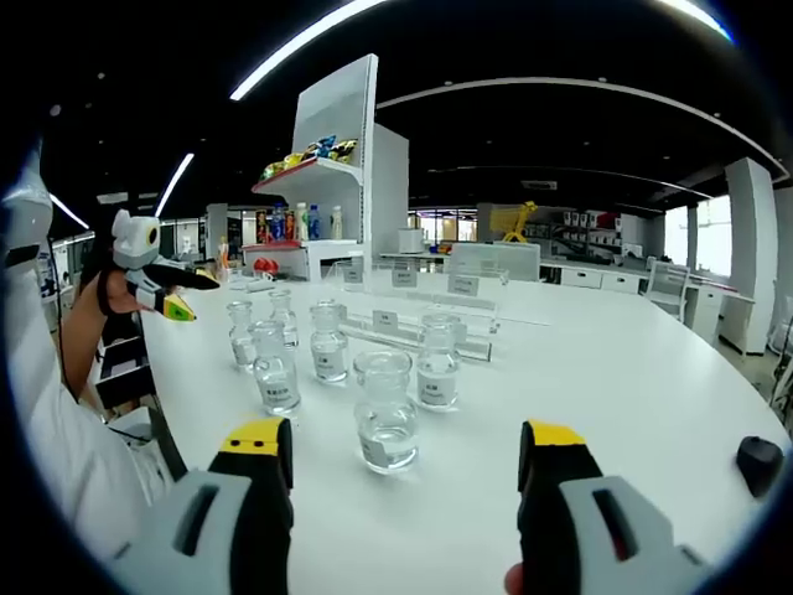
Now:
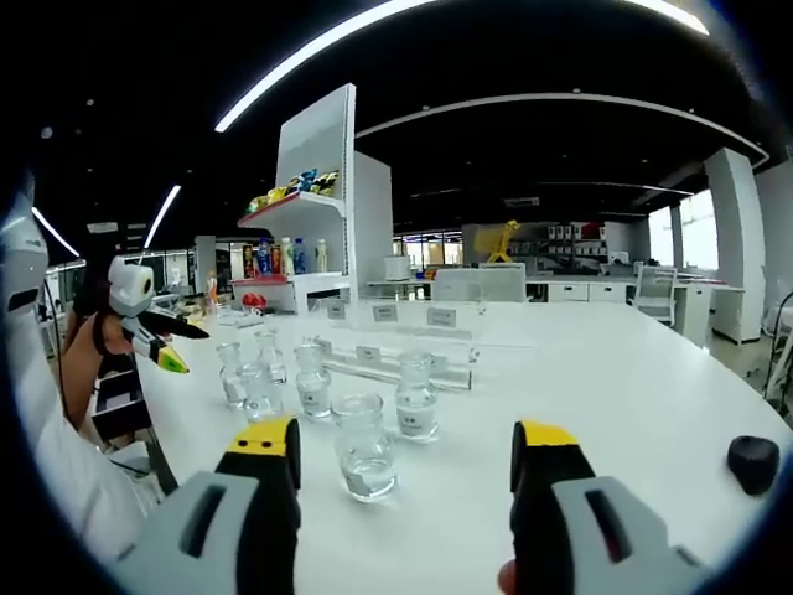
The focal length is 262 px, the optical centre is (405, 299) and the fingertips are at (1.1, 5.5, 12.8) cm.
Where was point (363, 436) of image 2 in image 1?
[386, 400]
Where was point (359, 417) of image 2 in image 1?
[386, 377]
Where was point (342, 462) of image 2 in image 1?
[360, 429]
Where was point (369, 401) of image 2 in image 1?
[398, 360]
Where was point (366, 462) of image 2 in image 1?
[386, 430]
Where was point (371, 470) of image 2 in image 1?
[391, 438]
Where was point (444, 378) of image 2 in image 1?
[462, 348]
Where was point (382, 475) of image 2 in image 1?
[403, 444]
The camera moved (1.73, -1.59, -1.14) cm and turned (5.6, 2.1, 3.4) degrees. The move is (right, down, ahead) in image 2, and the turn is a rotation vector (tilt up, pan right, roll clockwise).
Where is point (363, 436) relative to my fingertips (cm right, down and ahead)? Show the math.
Same point in image 1: (386, 400)
Lens distortion: too large to triangulate
Depth by eye ≈ 16.3 cm
Right of the camera ≈ -3.0 cm
Down from the camera ≈ 9.6 cm
Offset = (right, down, depth) - fingertips = (-3.0, 9.6, 16.3) - (1.1, 5.5, 12.8) = (-4.1, 4.1, 3.5) cm
Would closing now pinch that exact spot? no
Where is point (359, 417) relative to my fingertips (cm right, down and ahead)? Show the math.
Same point in image 1: (386, 377)
Lens distortion: too large to triangulate
Depth by eye ≈ 15.8 cm
Right of the camera ≈ -3.0 cm
Down from the camera ≈ 7.8 cm
Offset = (right, down, depth) - fingertips = (-3.0, 7.8, 15.8) - (1.1, 5.5, 12.8) = (-4.1, 2.3, 3.0) cm
Would closing now pinch that exact spot? no
